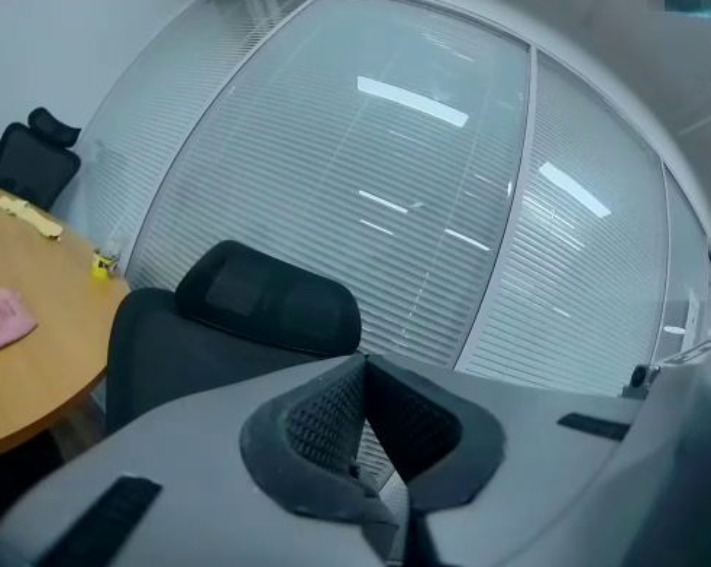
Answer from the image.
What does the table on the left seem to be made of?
The table seems to be made of wood or a wood-look laminate.

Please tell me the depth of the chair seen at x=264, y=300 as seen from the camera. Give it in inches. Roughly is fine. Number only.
15

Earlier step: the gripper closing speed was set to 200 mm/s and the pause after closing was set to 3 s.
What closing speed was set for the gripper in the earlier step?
The gripper closing speed was set to 200 mm/s.

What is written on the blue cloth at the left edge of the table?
The cloth-like item at the left edge of the table is pink, not blue, and no writing can be seen on it.

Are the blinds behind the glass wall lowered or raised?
The blinds are lowered across the glass panels.

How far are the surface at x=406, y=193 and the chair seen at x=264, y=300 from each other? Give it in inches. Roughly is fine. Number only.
17

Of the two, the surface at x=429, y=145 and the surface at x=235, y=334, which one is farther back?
surface at x=429, y=145

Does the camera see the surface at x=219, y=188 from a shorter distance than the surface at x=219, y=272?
No.

